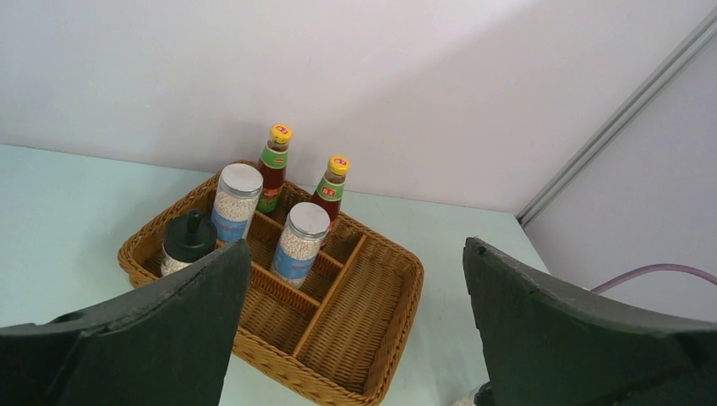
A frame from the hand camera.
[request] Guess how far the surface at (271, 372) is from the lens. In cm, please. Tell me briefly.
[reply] I'd estimate 47.5 centimetres.
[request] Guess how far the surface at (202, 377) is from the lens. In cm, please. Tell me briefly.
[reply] I'd estimate 10.4 centimetres.
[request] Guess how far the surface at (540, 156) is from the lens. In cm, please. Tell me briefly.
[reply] I'd estimate 86.7 centimetres.
